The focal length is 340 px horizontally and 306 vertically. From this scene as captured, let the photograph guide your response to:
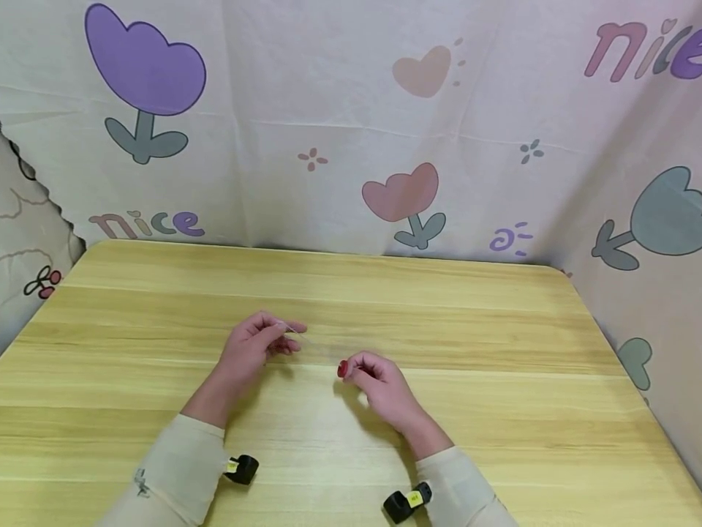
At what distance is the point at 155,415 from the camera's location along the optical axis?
45.9 centimetres

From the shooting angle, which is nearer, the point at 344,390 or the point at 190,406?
the point at 190,406

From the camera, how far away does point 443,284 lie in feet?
2.279

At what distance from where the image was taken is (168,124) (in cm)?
51.2

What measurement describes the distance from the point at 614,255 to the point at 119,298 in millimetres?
890

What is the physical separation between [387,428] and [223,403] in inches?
8.99

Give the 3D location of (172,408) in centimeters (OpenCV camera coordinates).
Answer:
(-24.3, 22.0, 46.4)

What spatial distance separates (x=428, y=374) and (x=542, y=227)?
433 millimetres

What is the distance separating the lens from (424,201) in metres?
0.656

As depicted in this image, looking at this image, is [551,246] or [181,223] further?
[551,246]

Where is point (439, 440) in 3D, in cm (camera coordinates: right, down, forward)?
(10.9, 24.0, 41.6)

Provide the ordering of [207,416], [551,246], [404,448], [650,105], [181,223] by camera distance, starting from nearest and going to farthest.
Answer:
[207,416] < [404,448] < [650,105] < [181,223] < [551,246]

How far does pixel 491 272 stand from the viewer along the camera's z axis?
0.749 metres

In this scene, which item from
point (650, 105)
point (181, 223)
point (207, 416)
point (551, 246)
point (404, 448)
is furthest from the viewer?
point (551, 246)

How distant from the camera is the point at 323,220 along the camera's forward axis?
668 millimetres

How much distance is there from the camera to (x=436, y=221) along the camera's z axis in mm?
701

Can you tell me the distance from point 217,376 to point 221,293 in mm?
239

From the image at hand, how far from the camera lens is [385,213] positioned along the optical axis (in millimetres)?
651

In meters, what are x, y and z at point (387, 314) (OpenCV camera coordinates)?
(0.066, 0.103, 0.615)

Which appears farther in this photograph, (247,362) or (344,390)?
(344,390)

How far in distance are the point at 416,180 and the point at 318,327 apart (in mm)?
337

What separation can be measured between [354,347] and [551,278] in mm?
498

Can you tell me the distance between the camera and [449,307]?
648 mm
